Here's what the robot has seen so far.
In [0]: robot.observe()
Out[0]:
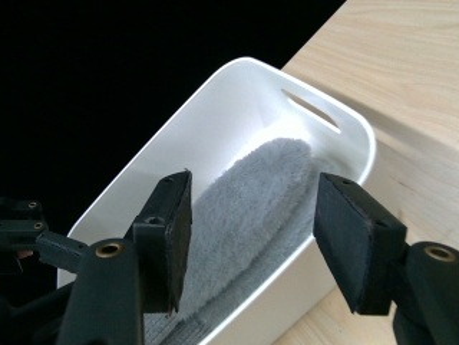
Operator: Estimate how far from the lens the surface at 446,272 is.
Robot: Roughly 6.1 centimetres.
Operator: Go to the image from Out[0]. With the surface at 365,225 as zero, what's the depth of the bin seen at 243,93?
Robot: Roughly 24.3 centimetres.
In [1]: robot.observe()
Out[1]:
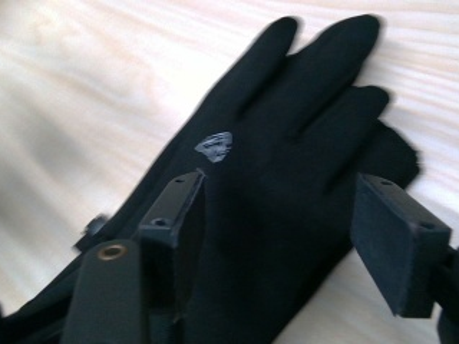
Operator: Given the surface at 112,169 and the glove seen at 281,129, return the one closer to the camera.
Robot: The glove seen at 281,129.
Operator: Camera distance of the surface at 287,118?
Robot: Roughly 15.3 centimetres.
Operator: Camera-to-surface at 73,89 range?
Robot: Roughly 23.2 centimetres.
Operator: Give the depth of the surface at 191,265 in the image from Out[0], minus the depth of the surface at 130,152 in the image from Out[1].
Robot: 4.4 centimetres.
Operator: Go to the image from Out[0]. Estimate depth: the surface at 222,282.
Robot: Roughly 23.7 centimetres.
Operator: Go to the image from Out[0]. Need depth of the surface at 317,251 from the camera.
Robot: Roughly 16.9 centimetres.
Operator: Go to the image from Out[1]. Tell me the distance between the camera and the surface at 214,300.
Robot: Roughly 12.9 centimetres.
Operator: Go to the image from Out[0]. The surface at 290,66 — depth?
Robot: Roughly 39.7 centimetres.
